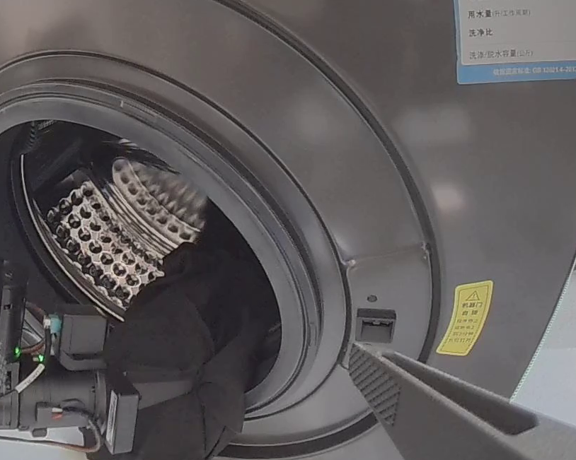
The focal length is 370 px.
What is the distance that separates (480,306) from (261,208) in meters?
0.12

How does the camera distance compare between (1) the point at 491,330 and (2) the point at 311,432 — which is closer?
(1) the point at 491,330

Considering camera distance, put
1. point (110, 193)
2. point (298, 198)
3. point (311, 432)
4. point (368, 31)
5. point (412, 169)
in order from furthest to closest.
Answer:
point (110, 193), point (311, 432), point (298, 198), point (412, 169), point (368, 31)

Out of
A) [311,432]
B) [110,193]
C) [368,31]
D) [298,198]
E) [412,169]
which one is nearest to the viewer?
[368,31]

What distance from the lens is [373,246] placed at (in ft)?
0.61

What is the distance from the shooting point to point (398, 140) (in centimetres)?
14.9

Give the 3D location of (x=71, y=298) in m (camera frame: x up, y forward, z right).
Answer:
(-0.089, 0.377, -0.243)

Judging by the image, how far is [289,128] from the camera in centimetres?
15.8

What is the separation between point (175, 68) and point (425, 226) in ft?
0.44

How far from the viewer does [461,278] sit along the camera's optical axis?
0.18 metres

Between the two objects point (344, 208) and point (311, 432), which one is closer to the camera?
point (344, 208)

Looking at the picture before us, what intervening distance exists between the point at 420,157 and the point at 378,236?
0.148 feet

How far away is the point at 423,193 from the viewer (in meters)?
0.16

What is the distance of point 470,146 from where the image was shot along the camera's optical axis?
144mm

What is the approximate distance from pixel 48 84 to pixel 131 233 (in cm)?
44.8

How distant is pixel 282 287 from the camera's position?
0.681 ft

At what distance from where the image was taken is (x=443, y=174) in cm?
15.3

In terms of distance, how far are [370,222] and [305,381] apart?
13.6cm

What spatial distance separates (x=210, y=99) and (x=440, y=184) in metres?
0.11

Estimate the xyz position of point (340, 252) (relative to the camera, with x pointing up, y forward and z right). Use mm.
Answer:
(-12, 195, 27)

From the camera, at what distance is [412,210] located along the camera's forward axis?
0.549 ft

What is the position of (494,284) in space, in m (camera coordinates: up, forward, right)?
(-0.028, 0.179, 0.101)

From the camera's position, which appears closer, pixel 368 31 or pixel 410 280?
pixel 368 31
